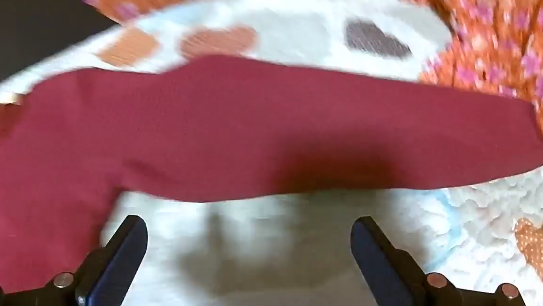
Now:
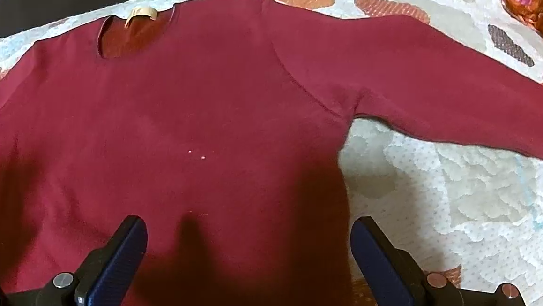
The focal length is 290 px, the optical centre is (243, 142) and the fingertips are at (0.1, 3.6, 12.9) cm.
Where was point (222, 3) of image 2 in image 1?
[56, 82]
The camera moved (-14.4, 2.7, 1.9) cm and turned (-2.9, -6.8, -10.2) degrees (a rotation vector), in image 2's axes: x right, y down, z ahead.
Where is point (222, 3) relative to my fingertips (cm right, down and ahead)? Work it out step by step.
In image 1: (56, 82)
Lens distortion: too large to triangulate
Depth: about 29.2 cm
Right of the camera: about -2.3 cm
Down from the camera: about -15.2 cm
Offset = (right, down, depth) - fingertips = (-2.3, -15.2, 29.2) - (0.1, 3.6, 12.9) = (-2.4, -18.8, 16.3) cm
Between the fingers? no
